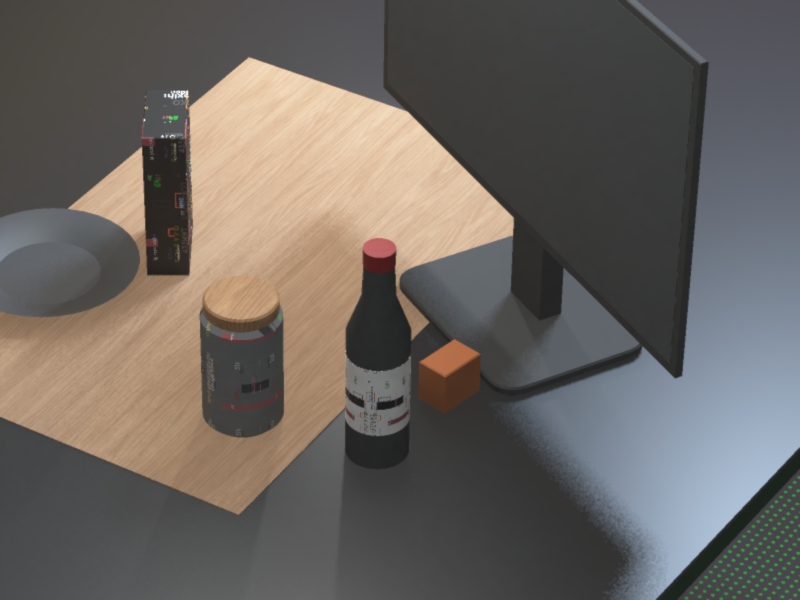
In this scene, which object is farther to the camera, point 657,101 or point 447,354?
point 447,354

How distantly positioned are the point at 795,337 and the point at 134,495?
67.7cm

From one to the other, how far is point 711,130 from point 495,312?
0.417 meters

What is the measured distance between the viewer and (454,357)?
10.040 ft

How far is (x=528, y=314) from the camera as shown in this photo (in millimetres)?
3173

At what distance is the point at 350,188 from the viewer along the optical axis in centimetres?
335.9

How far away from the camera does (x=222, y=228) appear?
10.824 feet

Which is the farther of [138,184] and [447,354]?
[138,184]

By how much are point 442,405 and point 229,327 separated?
9.28 inches

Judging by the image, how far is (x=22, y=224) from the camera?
10.750 feet

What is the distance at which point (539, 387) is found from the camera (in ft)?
10.146

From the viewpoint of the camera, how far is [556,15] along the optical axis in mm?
2932

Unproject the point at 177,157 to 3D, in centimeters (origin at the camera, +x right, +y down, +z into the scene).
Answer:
(-21.6, -13.8, 314.7)

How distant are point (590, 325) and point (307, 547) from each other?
41.7 centimetres

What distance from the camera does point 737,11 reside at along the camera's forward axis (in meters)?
3.652

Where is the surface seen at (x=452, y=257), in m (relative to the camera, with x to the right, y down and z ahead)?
(0.053, -0.043, 3.248)

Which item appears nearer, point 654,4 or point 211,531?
point 211,531
